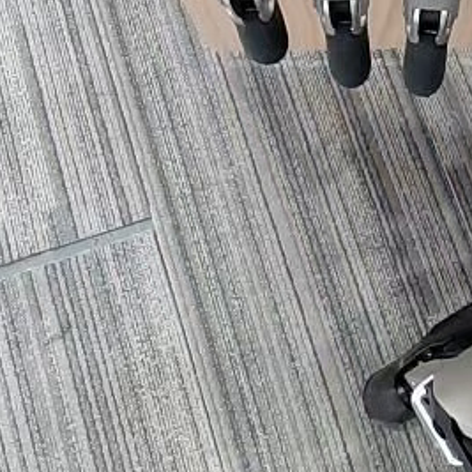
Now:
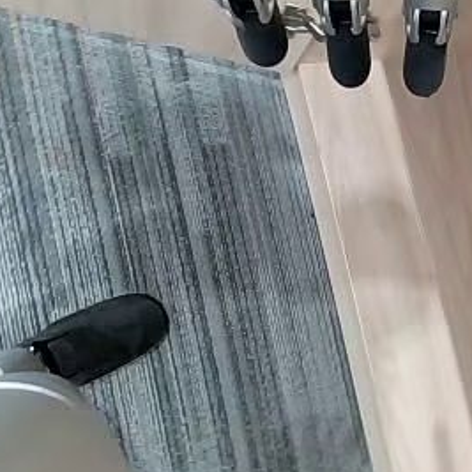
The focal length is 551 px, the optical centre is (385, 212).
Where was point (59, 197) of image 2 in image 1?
[416, 211]
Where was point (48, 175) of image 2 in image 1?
[404, 193]
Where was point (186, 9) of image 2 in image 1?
out of view
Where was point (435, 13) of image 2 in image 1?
on the gripper
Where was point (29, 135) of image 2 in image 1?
[382, 160]
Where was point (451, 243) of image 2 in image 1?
out of view
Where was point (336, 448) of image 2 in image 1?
out of view
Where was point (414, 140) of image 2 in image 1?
out of view
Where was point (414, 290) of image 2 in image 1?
out of view
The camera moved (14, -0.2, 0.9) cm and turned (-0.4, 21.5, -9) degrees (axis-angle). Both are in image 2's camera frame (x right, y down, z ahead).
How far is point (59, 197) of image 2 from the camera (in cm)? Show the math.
Match in image 1: (416, 211)
Lens distortion: small
Without the rotation = (416, 211) rotated by (0.4, -21.5, 9) degrees = (204, 195)
Disparity in x = 204 − 59 = 145 px
Pixels from centre = 204 − 385 = -181 px
Depth = (focal length × move right − pixels from centre × move ahead) / disparity = (551 × 14 − (-181) × 0.9) / 145 = (7714 − (-162.9)) / 145 = 7876.9 / 145 = 54.3 cm
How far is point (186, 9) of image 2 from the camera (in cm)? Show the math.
Match in image 1: out of view, so can't triangulate
Depth by eye ≈ 50.0 cm
